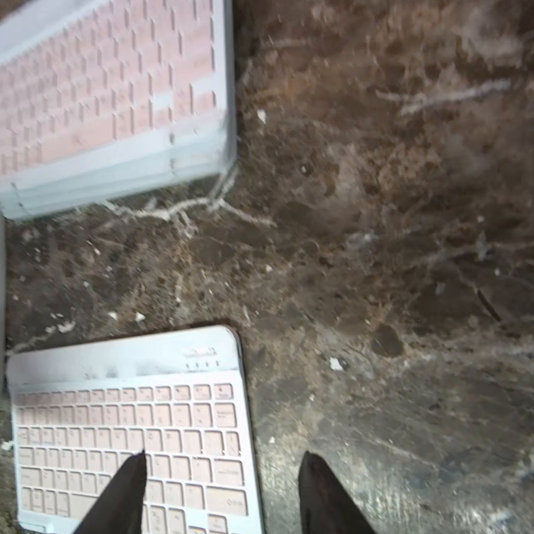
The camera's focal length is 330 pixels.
How far forward along the tool axis does the pink-keyed keypad at (105, 83) sit relative to the gripper's fingertips, in centimetres? Roughly is fine. Write numbers in words. twenty-two centimetres
Need to know: does aligning with the pink-keyed keypad at (105, 83) require a leftward move of the jaws? yes
